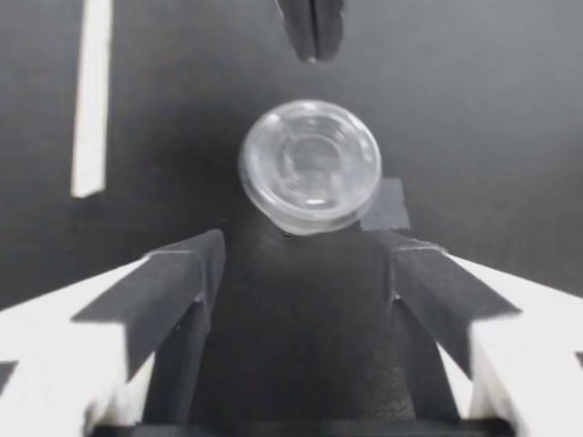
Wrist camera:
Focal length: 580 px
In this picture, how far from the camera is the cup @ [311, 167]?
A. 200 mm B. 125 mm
A. 200 mm
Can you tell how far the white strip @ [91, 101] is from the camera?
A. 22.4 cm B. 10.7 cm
A. 22.4 cm
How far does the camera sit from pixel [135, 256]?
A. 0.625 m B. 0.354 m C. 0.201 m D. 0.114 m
C. 0.201 m
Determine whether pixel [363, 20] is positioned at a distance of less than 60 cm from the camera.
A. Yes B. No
A. Yes
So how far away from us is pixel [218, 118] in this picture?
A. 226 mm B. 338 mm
A. 226 mm
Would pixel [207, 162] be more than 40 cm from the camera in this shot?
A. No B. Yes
A. No
